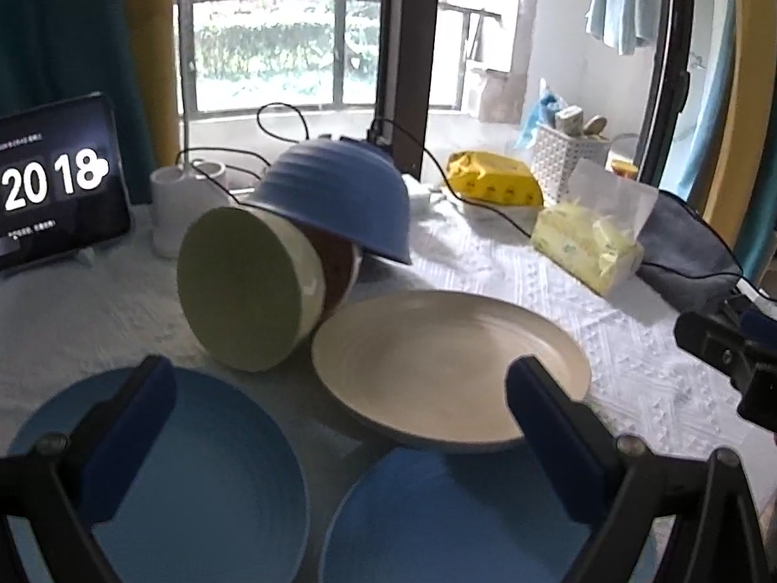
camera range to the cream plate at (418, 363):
0.296 m
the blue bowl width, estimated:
0.120 m
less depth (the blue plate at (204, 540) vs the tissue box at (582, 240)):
the blue plate
